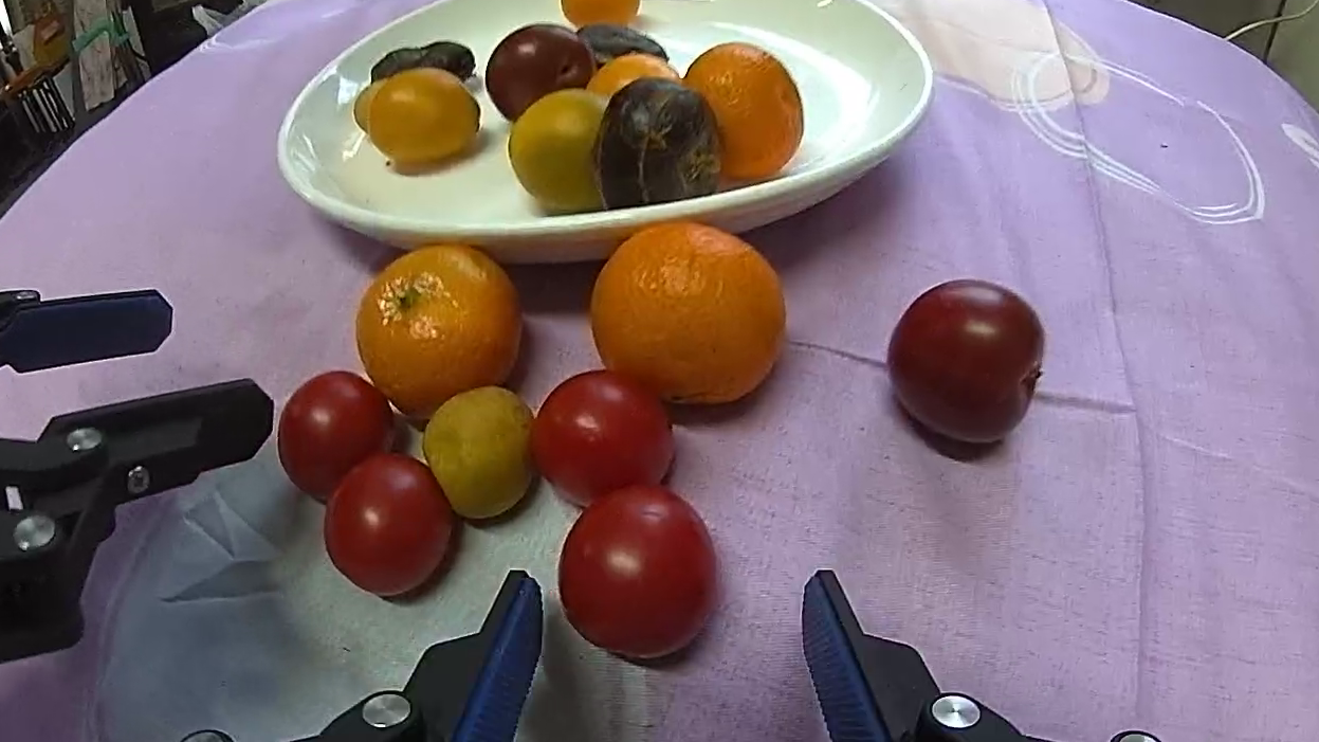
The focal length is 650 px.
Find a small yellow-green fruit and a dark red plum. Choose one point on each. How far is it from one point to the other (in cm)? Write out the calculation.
Small yellow-green fruit: pixel (478, 450), depth ≈ 13.2 cm
Dark red plum: pixel (965, 360), depth ≈ 13.4 cm
Offset in the image plane ≈ 10.7 cm
Depth offset = 13.4 - 13.2 = 0.2 cm
Straight-line distance = √(offset in the image plane² + depth offset²) = √(10.7² + 0.2²) = 10.7 cm
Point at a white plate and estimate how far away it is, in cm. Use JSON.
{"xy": [867, 19], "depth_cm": 24.1}
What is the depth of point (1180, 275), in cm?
18.4
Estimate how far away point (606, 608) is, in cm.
11.3
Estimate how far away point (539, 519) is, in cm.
14.6
